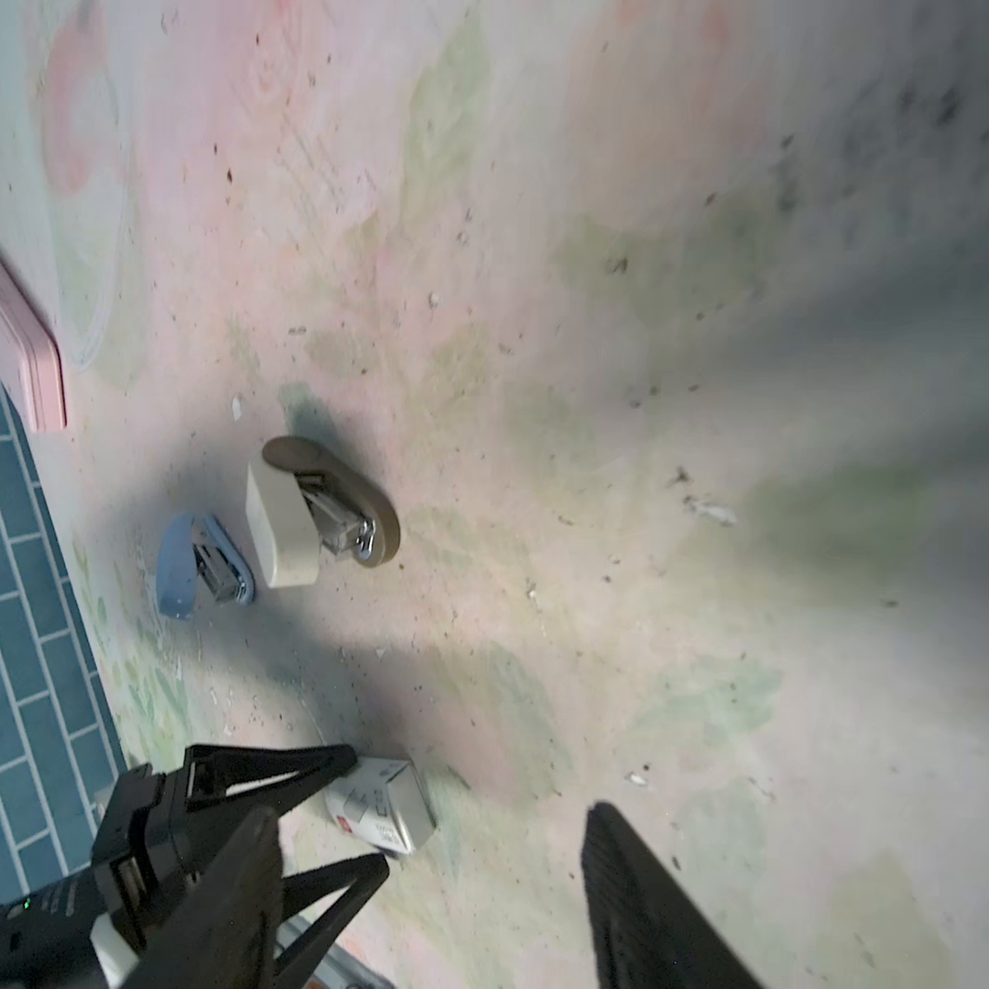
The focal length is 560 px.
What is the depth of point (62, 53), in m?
0.339
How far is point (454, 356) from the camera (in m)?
0.173
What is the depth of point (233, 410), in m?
0.286
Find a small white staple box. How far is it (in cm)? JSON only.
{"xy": [375, 801], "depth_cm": 24.1}
